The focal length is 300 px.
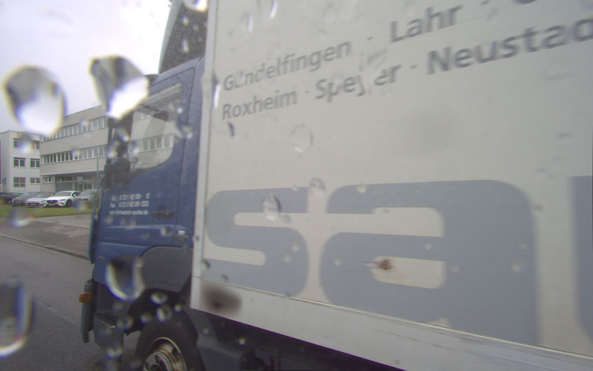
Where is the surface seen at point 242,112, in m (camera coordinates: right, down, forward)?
(-0.24, -0.33, 1.34)

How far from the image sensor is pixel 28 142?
60.8m

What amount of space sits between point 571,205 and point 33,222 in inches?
787

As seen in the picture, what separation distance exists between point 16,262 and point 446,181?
9119 millimetres

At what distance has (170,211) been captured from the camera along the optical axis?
2017 mm

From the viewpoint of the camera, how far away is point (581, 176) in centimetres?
104

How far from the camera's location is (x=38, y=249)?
869cm

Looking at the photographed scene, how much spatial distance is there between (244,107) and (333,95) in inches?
19.1

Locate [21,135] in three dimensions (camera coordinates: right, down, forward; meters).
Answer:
(-54.44, -10.60, 60.00)

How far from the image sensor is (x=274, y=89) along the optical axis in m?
1.33

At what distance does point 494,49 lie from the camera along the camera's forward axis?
1218 millimetres

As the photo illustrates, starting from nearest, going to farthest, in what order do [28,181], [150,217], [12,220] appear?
[150,217] → [12,220] → [28,181]

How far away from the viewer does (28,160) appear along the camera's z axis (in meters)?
60.9

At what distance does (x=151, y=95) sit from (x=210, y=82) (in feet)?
3.74

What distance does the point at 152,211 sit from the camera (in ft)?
7.05

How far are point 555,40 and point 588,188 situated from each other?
53cm

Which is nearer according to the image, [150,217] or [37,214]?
[150,217]

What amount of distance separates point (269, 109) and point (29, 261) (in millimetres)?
8484

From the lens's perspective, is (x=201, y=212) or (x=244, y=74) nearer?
(x=244, y=74)

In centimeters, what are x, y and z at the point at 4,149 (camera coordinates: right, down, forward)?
(-5885, -797, 6104)

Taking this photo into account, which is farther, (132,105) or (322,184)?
(132,105)

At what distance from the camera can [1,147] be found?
2402 inches

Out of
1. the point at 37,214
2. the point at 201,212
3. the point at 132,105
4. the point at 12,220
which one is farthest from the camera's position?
the point at 37,214
